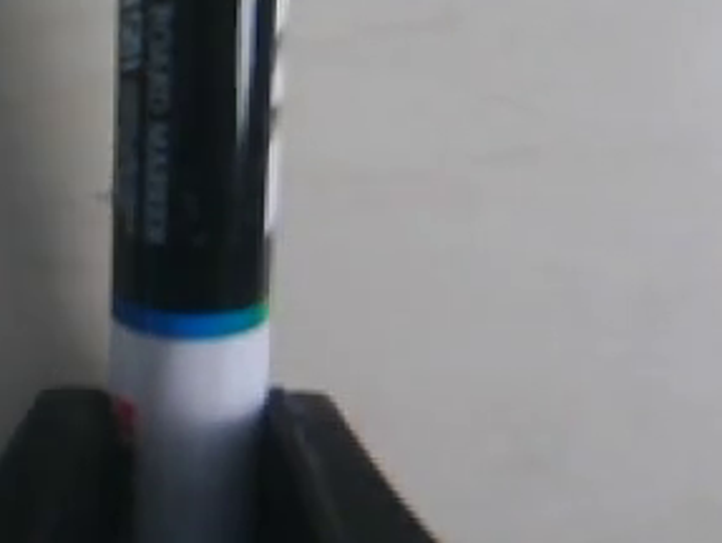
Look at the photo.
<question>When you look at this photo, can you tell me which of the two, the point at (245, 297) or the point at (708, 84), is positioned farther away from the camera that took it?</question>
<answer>The point at (708, 84).</answer>
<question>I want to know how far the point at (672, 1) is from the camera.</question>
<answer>13.7 centimeters.</answer>
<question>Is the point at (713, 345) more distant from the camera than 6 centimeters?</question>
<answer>Yes.</answer>
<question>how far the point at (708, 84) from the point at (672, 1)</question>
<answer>1.0 centimeters.</answer>
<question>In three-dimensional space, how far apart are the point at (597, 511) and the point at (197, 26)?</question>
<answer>7.9 centimeters.</answer>
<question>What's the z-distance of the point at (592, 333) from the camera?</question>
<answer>14.3 centimeters.</answer>
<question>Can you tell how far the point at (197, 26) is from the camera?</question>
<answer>9.5 centimeters.</answer>
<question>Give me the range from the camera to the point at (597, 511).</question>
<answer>14.8 centimeters.</answer>
